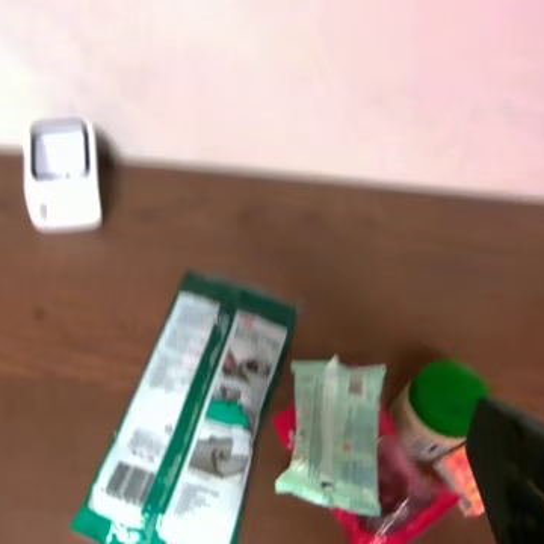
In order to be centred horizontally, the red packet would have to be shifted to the left.
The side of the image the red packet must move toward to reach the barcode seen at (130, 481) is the left.
